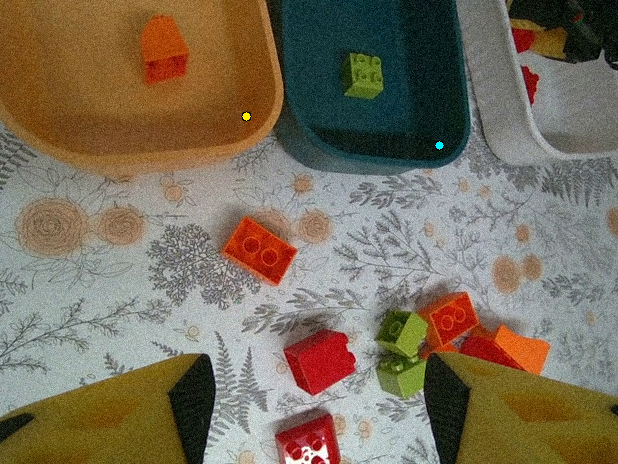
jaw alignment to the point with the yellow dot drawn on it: 2.1 inches to the left; 1.0 inches up
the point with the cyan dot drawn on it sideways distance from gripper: 4.3 inches to the right
